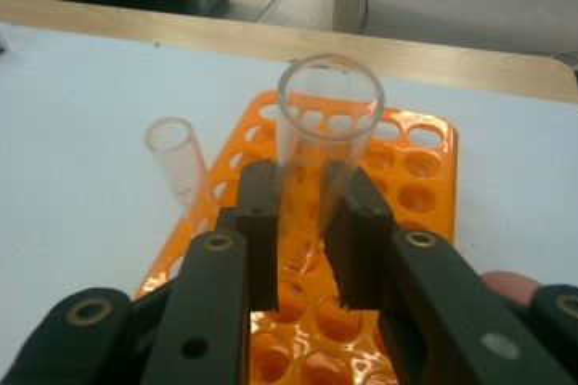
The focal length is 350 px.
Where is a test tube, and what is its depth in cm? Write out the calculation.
Location: (170, 141)
Opposite edges: (167, 182), (204, 163)
Apparent size = √((204 − 167)² + (182 − 163)²) = 42 px
Actual size ≈ 1.4 cm
Depth = focal length × actual size / apparent size = 350 × 1.4 / 42 = 11.7 cm
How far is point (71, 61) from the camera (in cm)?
35.6
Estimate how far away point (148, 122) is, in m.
0.292
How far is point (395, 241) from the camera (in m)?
0.076
